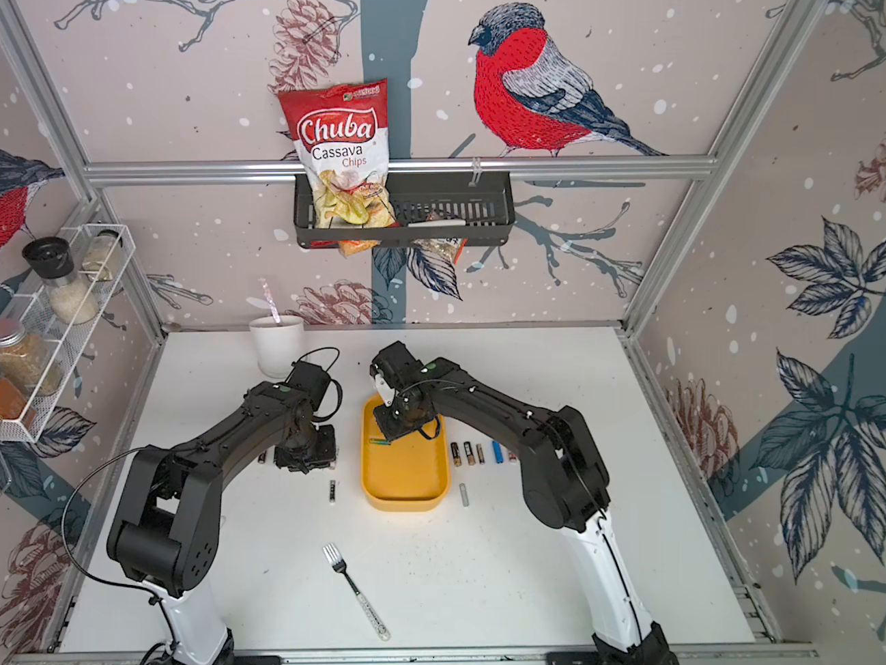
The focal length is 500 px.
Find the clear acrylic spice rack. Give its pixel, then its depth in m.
(68, 283), 0.771 m
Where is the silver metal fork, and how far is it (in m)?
(335, 560), 0.868 m
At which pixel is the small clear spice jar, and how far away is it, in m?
(104, 248), 0.884 m
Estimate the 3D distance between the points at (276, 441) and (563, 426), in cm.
37.0
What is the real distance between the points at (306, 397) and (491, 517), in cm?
44.9
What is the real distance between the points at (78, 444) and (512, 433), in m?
0.819
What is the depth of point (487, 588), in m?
0.840
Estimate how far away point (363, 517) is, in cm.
92.9
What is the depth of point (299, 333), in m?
1.035
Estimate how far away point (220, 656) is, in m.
0.654
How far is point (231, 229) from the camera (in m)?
1.092
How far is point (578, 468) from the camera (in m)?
0.614
